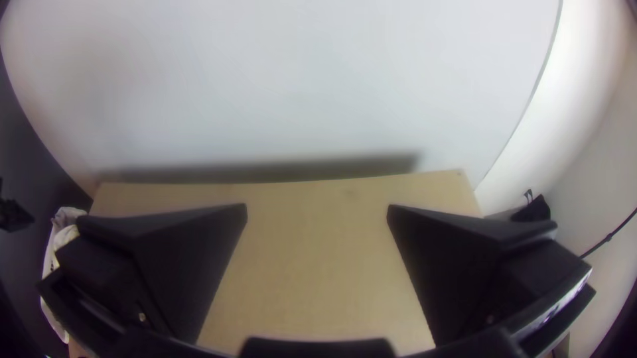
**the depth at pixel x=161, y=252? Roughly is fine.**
About 0.05 m.

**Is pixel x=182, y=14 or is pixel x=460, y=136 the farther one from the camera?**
Pixel x=460, y=136.

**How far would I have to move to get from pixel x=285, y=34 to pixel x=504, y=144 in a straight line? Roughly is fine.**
About 0.82 m.

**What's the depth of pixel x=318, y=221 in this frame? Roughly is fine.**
About 0.46 m.

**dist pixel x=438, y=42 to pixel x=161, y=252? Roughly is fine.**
About 0.53 m.

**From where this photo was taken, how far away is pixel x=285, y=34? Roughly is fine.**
About 0.39 m.

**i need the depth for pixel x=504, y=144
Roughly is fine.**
About 0.64 m.

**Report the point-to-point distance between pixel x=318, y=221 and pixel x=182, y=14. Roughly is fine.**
About 0.52 m.

